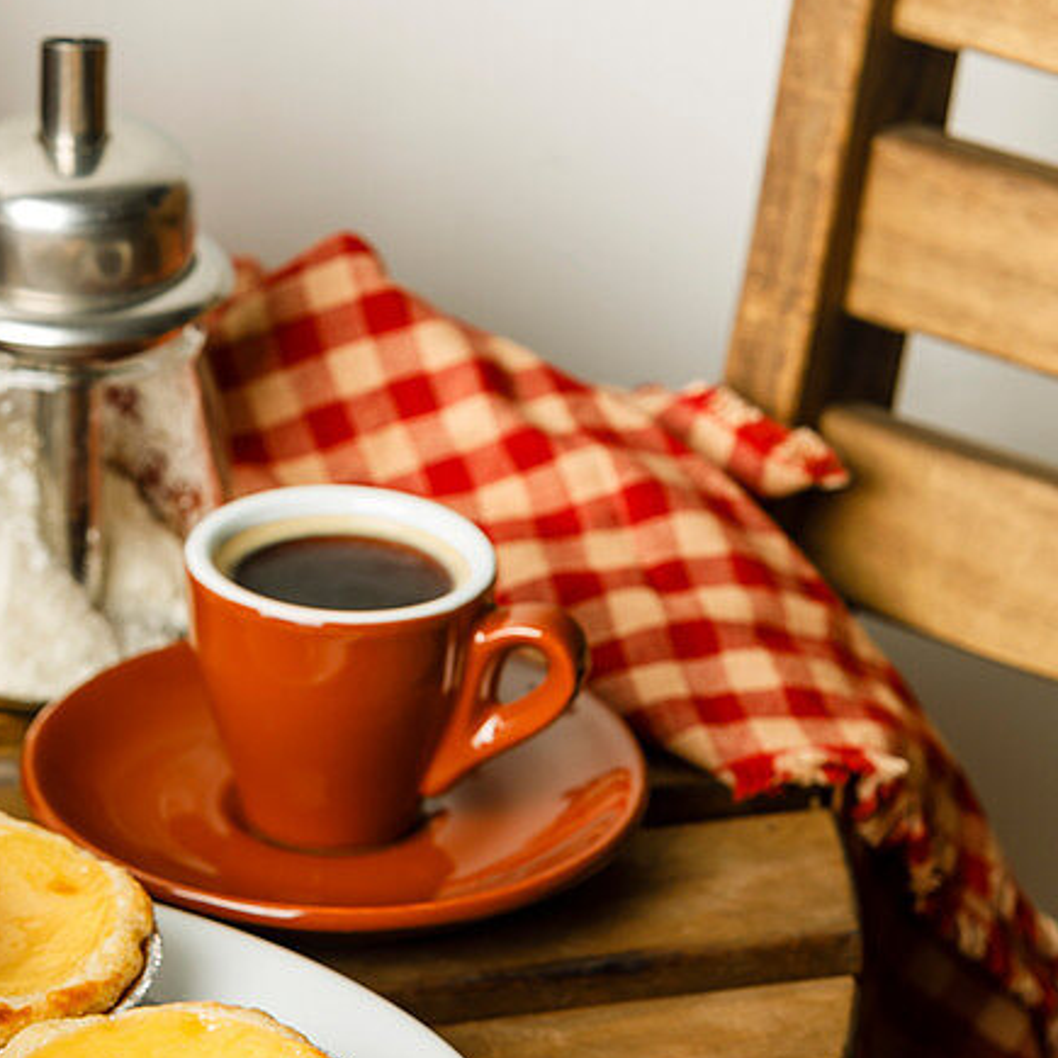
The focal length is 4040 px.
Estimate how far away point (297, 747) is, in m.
0.861
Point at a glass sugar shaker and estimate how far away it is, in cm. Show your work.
Position in the image: (57, 404)
Endpoints: (13, 704), (105, 40)
Apparent size = √((105 - 13)² + (704 - 40)²) = 670 px
Actual size ≈ 15.3 cm
Depth = focal length · actual size / apparent size = 4040 · 15.3 / 670 = 92.3 cm
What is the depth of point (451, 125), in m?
1.129
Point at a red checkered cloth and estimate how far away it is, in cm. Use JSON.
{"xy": [757, 728], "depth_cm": 92.9}
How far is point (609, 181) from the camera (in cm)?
115.8
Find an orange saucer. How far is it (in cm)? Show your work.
Position in the image: (220, 867)
Endpoints: (23, 781), (621, 840)
Apparent size = √((621 - 23)² + (840 - 781)²) = 601 px
Actual size ≈ 13.2 cm
Depth = focal length · actual size / apparent size = 4040 · 13.2 / 601 = 88.7 cm
